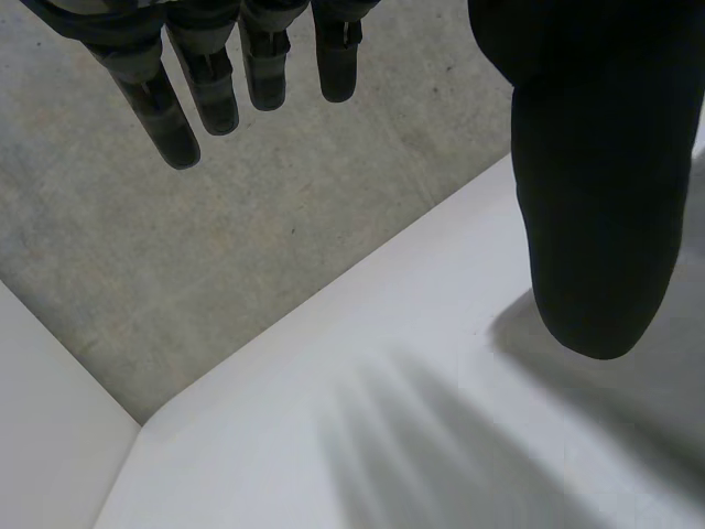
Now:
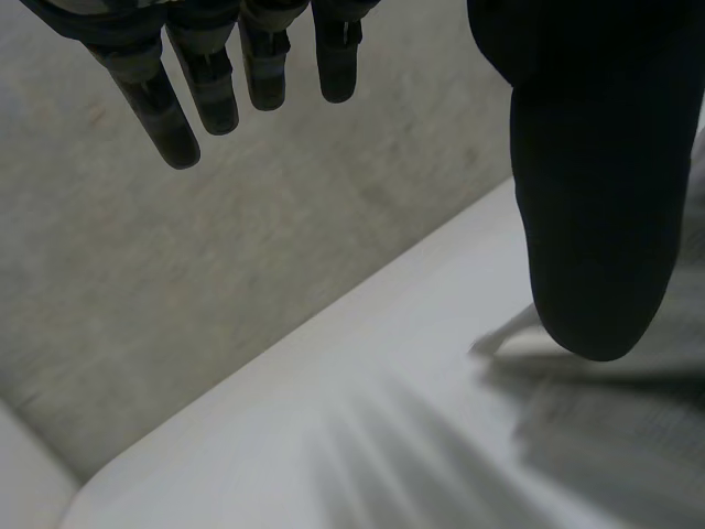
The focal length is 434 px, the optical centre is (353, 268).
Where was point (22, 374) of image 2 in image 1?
[82, 321]
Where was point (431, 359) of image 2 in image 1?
[486, 291]
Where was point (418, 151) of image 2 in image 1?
[459, 93]
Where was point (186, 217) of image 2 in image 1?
[228, 166]
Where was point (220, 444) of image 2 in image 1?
[274, 381]
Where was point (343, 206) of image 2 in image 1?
[383, 152]
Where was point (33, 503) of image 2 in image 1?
[103, 435]
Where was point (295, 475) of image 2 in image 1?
[355, 401]
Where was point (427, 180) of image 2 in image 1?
[469, 123]
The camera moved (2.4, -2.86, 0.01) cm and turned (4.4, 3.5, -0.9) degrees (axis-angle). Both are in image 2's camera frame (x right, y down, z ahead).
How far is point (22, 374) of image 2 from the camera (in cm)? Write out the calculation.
Match in image 1: (82, 321)
Lens distortion: small
With the camera's turn undone = (82, 321) rotated by (-4.4, -3.5, 0.9) degrees = (39, 353)
Parallax in y = 353 − 374 = -21 px
Pixels from centre = 353 − 268 = 85 px
Depth = (focal length × move down − pixels from centre × move ahead) / parallax = (434 × (-2.86) − 85 × 0.01) / (-21) = (-1241.24 − 0.85) / (-21) = -1242.09 / (-21) = 59.1 cm
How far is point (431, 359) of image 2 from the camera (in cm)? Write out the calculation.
Match in image 1: (486, 291)
Lens distortion: small
With the camera's turn undone = (486, 291) rotated by (-4.4, -3.5, 0.9) degrees = (458, 326)
Parallax in y = 326 − 359 = -33 px
Pixels from centre = 326 − 268 = 58 px
Depth = (focal length × move down − pixels from centre × move ahead) / parallax = (434 × (-2.86) − 58 × 0.01) / (-33) = (-1241.24 − 0.58) / (-33) = -1241.82 / (-33) = 37.6 cm
